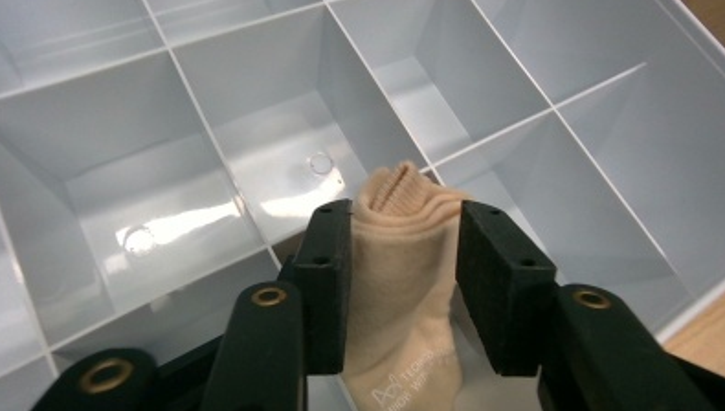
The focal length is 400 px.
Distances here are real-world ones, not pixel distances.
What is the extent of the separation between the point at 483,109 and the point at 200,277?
0.487 ft

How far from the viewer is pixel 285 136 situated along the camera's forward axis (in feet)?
0.64

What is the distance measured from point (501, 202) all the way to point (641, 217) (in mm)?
70

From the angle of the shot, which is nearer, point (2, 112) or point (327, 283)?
point (327, 283)

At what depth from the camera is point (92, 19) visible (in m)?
0.19

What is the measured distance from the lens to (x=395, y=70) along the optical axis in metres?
0.22

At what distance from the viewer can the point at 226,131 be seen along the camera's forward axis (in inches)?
7.48

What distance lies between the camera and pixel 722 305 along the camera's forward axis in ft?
0.67

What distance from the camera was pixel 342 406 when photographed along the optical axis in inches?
6.15

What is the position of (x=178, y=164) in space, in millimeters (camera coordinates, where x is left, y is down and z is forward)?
(83, -19, 181)

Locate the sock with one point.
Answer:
(410, 294)

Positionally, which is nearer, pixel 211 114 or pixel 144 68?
pixel 144 68

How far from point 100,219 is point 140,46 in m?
0.09

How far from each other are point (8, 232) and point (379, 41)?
163 mm

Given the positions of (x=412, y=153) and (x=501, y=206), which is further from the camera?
(x=501, y=206)

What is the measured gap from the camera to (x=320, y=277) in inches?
2.84

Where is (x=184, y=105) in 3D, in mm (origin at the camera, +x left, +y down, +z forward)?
(74, -41, 166)

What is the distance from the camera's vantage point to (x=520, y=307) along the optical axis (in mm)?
71
